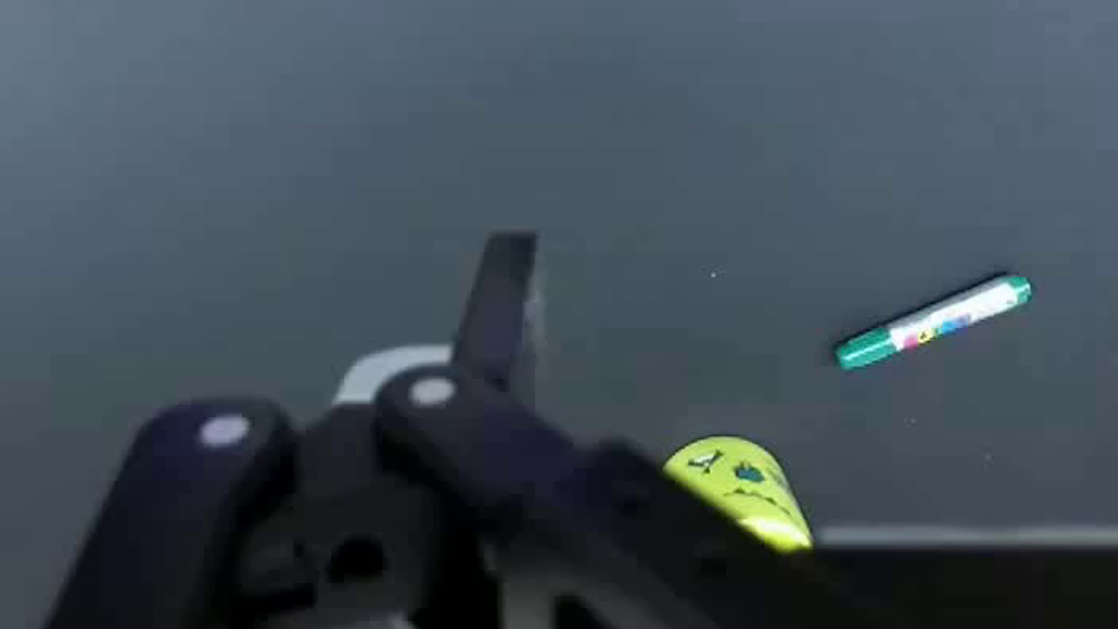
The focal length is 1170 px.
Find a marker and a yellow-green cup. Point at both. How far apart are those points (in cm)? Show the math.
Marker: pixel (1000, 293), depth ≈ 68.8 cm
Yellow-green cup: pixel (733, 473), depth ≈ 66.5 cm
Difference across the image ≈ 18.8 cm
Depth difference = 68.8 − 66.5 = 2.3 cm
Straight-line distance = √(difference across the image² + depth difference²) = √(18.8² + 2.3²) = 18.9 cm
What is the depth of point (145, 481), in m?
0.10
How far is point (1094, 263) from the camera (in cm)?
70.5
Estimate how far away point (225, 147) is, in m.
0.64
